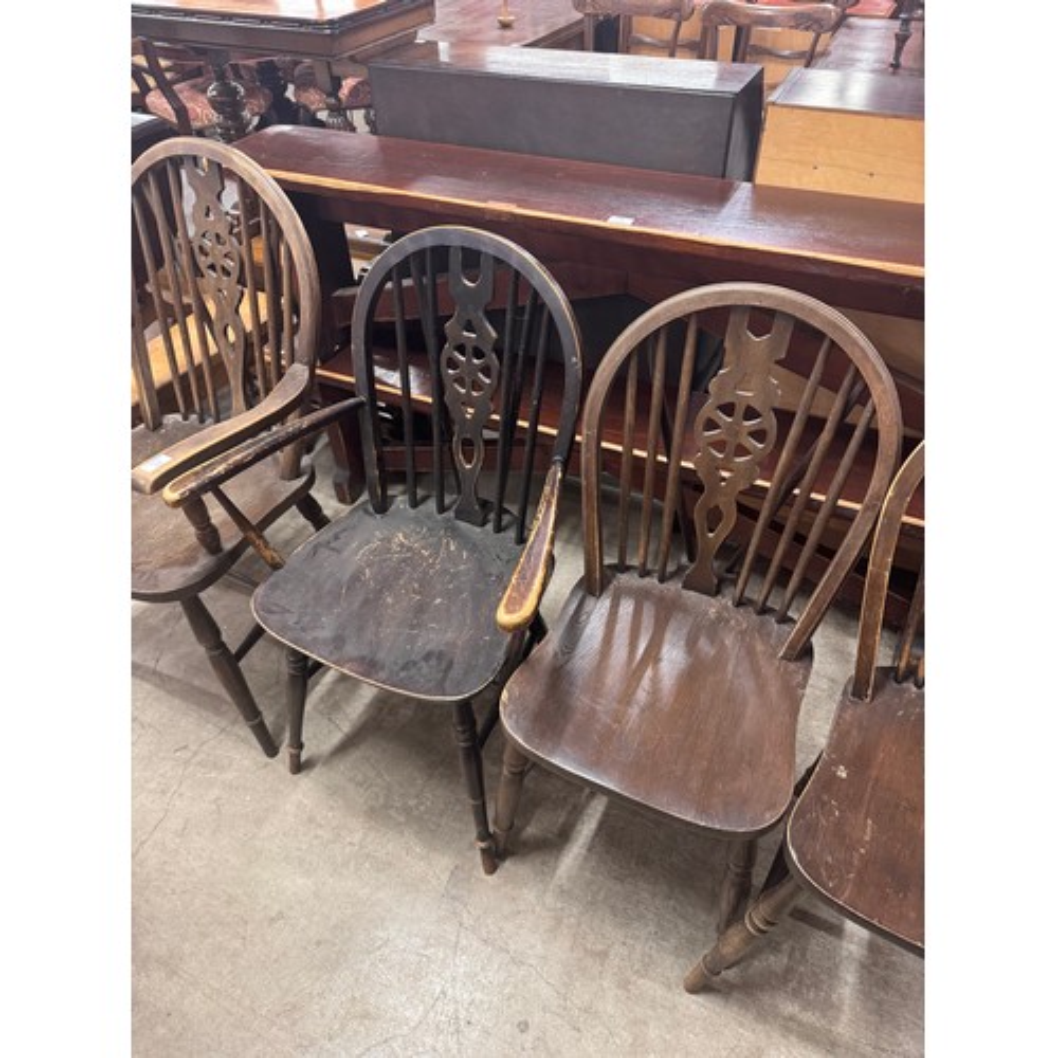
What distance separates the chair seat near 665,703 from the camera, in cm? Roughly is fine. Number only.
137
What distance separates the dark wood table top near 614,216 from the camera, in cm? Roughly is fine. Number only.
158
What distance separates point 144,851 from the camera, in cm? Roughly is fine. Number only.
168
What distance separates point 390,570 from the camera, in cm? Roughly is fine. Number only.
158
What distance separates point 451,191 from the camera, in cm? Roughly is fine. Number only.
169
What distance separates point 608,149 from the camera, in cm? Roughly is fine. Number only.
178
